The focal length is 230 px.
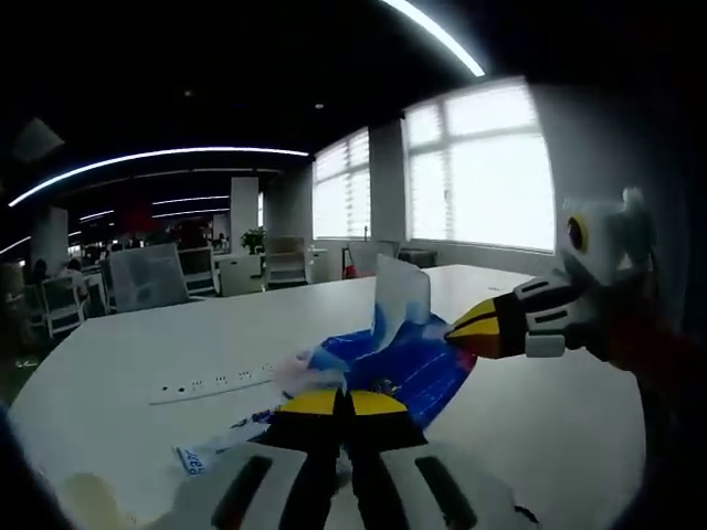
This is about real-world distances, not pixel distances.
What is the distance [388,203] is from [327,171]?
6.135 feet

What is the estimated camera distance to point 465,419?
230 mm

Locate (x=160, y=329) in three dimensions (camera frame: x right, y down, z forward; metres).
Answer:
(-0.509, 0.132, 0.467)

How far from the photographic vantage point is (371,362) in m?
0.134

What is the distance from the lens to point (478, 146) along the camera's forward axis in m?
1.792

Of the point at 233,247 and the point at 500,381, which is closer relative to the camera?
the point at 500,381

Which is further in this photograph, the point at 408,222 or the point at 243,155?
the point at 243,155

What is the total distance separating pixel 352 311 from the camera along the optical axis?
66.1 centimetres

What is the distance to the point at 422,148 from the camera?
238.9 cm

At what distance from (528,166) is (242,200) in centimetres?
583.1

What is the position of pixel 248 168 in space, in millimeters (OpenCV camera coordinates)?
(-2473, -2716, 4829)

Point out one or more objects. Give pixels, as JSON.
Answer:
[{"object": "small wrapper", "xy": [215, 451]}]

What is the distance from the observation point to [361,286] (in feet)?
3.185

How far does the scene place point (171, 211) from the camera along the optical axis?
14.056 feet

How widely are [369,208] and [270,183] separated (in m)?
3.739

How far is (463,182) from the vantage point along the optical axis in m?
2.048

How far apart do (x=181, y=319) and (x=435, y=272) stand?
50.16 inches

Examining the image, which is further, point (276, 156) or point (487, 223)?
point (276, 156)
